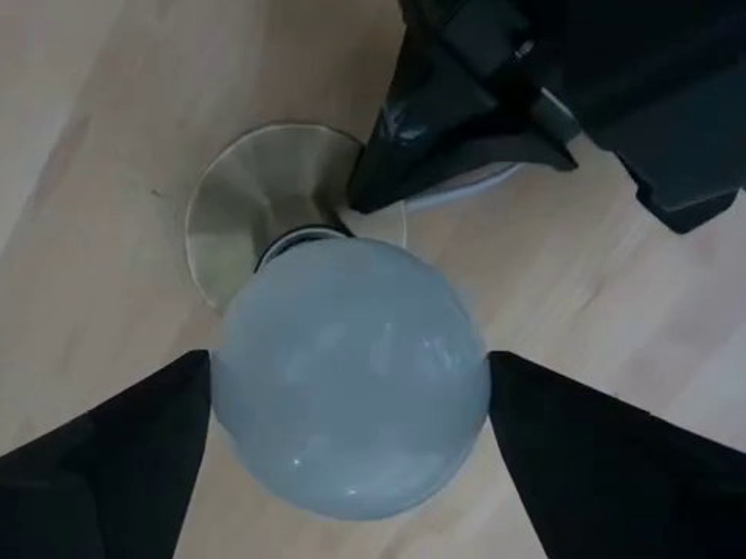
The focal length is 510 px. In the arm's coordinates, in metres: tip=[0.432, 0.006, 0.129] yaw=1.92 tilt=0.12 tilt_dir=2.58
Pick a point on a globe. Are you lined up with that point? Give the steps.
Globe: pixel (350, 381)
Spot straight below the gripper: (347, 367)
Gap right in the image ~ -0.002 m
Gap up in the image ~ 0.003 m
Image right, in the arm's axes = (cos(yaw), sin(yaw)) = (cos(1.92), sin(1.92)) = (-0.342, 0.940)
Image up, in the arm's axes = (-sin(yaw), cos(yaw)) = (-0.940, -0.342)
Move = gap right * image right + gap up * image up = -0.002 * (-0.342, 0.940) + 0.003 * (-0.940, -0.342) = (-0.002, -0.003) m
Goal = tip + move = (0.432, 0.006) + (-0.002, -0.003) = (0.430, 0.003) m
Length of the move = sqrt((-0.002)**2 + (-0.003)**2) = 0.004 m
Lined up (within 0.02 m)? 0.004 < 0.02, so yes
